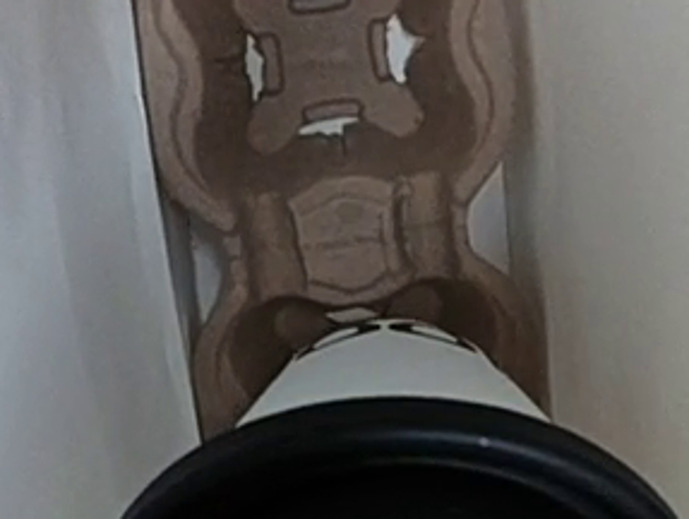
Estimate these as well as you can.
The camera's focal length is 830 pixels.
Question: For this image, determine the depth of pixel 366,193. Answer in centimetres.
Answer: approximately 24 cm

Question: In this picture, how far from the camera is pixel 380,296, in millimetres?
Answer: approximately 246 mm

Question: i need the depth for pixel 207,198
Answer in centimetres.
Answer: approximately 24 cm

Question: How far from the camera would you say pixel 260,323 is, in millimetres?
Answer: approximately 248 mm

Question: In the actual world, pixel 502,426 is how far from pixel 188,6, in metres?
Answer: approximately 0.19 m

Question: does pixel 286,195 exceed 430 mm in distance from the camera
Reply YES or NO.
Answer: NO

